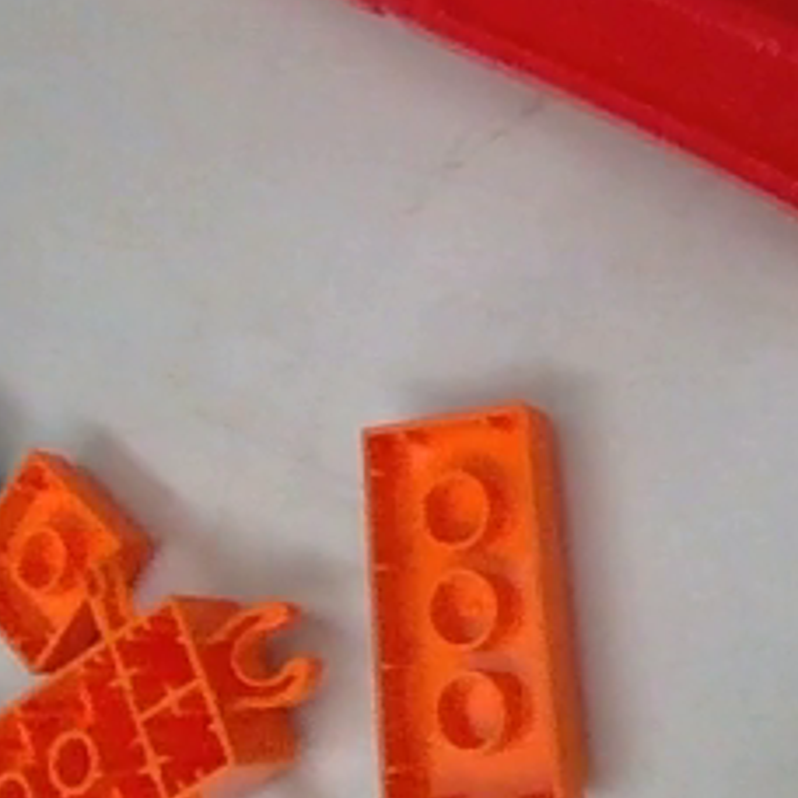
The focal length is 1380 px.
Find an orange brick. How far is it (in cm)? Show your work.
Pixel: (481, 740)
Edges: (375, 619), (568, 608)
Span in the image = sqrt((568 - 375)^2 + (619 - 608)^2) = 193 px
Physical span ≈ 3.3 cm
Distance from the camera = focal length * physical span / span in the image = 1380 * 3.3 / 193 = 23.6 cm
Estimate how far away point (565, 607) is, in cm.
22.5
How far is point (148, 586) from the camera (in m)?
0.271
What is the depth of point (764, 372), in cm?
22.2
